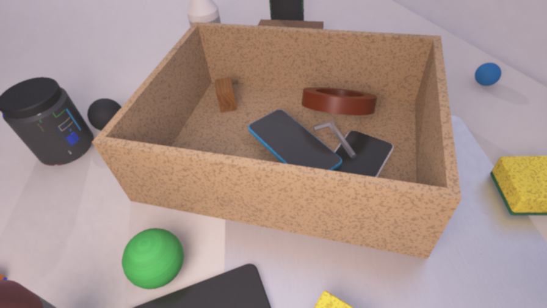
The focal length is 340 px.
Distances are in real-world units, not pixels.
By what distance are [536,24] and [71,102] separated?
83.0 cm

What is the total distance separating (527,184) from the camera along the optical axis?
0.415 m

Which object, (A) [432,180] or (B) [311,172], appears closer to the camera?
(B) [311,172]

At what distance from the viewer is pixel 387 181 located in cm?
33.1

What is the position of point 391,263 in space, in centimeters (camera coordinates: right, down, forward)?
(13.7, 12.8, 39.8)

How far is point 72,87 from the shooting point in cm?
69.9

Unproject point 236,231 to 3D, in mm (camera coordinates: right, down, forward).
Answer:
(-48, 100, 443)

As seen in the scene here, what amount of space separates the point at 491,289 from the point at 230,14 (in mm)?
795

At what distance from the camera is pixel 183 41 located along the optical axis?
0.551 metres

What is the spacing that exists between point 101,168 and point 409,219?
45.4 centimetres

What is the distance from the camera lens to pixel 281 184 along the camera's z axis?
366 mm

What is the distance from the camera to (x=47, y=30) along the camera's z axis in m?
0.892

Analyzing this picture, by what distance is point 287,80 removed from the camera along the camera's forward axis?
2.035 ft

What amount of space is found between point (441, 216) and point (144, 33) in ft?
2.564

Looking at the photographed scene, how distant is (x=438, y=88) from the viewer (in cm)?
42.1

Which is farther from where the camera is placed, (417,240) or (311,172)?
(417,240)

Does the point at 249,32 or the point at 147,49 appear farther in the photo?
the point at 147,49
